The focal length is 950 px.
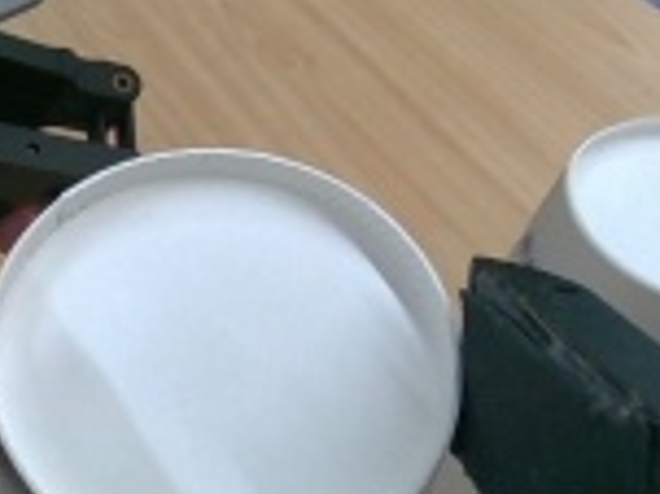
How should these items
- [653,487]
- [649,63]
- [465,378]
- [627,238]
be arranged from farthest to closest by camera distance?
[649,63] > [627,238] > [465,378] > [653,487]

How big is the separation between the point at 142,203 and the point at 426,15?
0.45 meters

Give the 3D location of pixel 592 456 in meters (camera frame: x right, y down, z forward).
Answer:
(0.020, 0.017, 0.081)

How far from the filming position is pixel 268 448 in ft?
0.30

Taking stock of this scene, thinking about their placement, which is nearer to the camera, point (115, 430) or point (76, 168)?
point (115, 430)

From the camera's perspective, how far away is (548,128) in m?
0.49

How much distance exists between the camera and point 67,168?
0.20 metres

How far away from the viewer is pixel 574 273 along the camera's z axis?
0.21m

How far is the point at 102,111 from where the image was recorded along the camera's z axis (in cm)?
22.0

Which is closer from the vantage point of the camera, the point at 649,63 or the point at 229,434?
the point at 229,434

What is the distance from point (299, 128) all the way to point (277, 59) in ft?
0.18

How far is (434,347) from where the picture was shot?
0.340 ft

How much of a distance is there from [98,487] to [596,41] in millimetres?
500

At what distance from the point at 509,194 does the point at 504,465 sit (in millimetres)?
370

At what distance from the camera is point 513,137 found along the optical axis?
484 mm

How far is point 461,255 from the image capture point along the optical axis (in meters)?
0.43

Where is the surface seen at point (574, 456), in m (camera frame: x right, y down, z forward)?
(0.020, 0.018, 0.084)

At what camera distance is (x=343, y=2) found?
0.54 meters

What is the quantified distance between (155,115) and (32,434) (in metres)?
0.39

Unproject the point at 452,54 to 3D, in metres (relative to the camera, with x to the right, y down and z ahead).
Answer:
(0.061, -0.100, 0.521)

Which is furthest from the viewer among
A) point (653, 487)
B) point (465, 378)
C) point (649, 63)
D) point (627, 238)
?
point (649, 63)

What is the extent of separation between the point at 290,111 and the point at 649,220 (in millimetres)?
288
